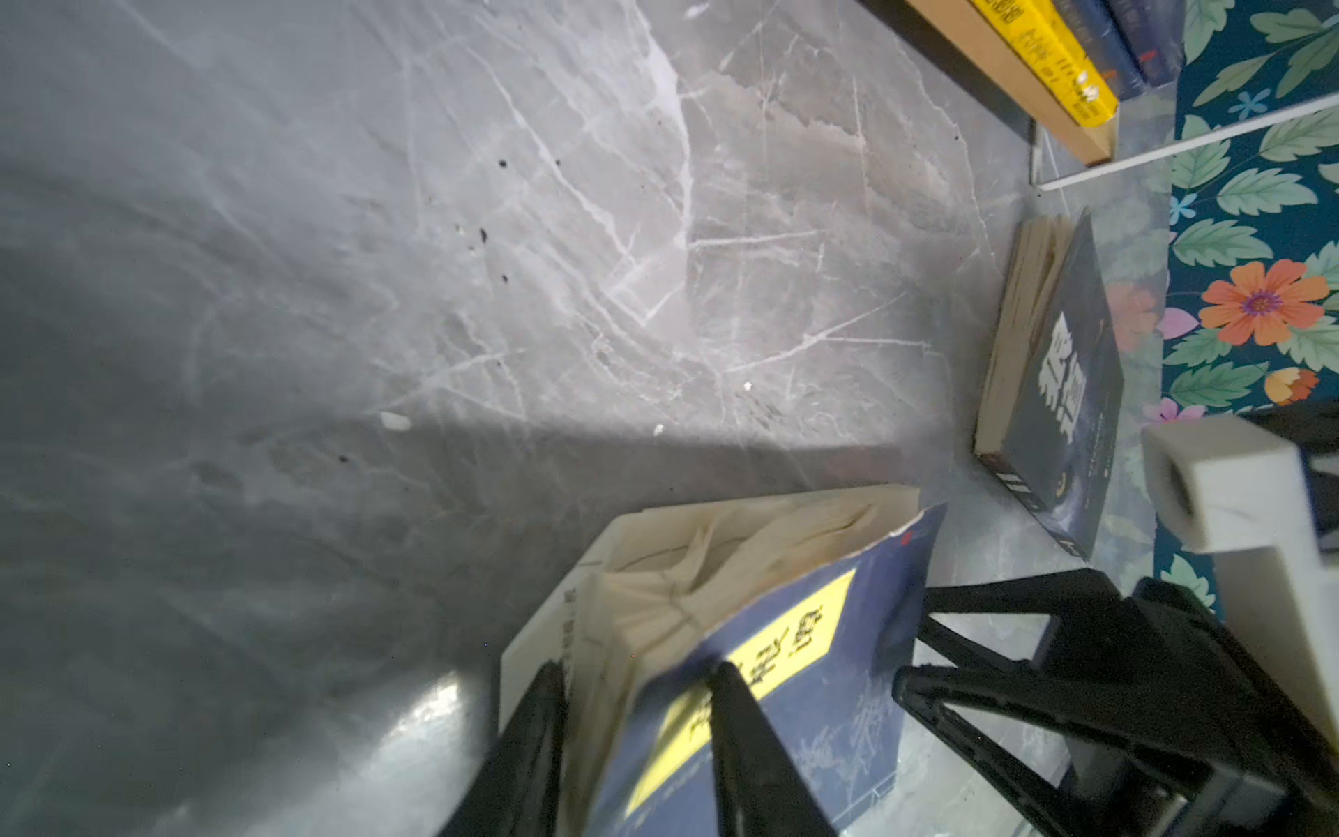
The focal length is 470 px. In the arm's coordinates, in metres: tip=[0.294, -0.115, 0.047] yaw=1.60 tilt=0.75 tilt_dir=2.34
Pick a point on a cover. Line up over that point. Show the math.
Cover: pixel (820, 643)
Where the gripper would land: (647, 686)
Offset right in the image ≈ 0.057 m
Offset up in the image ≈ -0.006 m, ignoring height (the point only appears above the landing spot because of the viewpoint)
Image right, in the arm's axes = (cos(yaw), sin(yaw)) = (cos(1.60), sin(1.60)) = (-0.029, 1.000)
Image up, in the arm's axes = (-sin(yaw), cos(yaw)) = (-1.000, -0.029)
Move = offset right * image right + offset up * image up = 0.057 * (-0.029, 1.000) + (-0.006) * (-1.000, -0.029) = (0.004, 0.057) m
New position = tip + move = (0.294, -0.115) + (0.004, 0.057) = (0.298, -0.058) m
Distance to move = sqrt(0.004^2 + 0.057^2) = 0.057 m
Lined up to begin with (within 0.02 m)? 0.057 >= 0.02, so no
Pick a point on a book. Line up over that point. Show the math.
Book: pixel (1048, 411)
Where the gripper would land: (647, 686)
Offset right in the image ≈ 0.306 m
Offset up in the image ≈ 0.057 m
Image right, in the arm's axes = (cos(yaw), sin(yaw)) = (cos(1.60), sin(1.60)) = (-0.029, 1.000)
Image up, in the arm's axes = (-sin(yaw), cos(yaw)) = (-1.000, -0.029)
Move = offset right * image right + offset up * image up = 0.306 * (-0.029, 1.000) + 0.057 * (-1.000, -0.029) = (-0.066, 0.304) m
New position = tip + move = (0.294, -0.115) + (-0.066, 0.304) = (0.228, 0.189) m
Distance to move = sqrt((-0.066)^2 + 0.304^2) = 0.311 m
Lined up to begin with (within 0.02 m)? 0.311 >= 0.02, so no
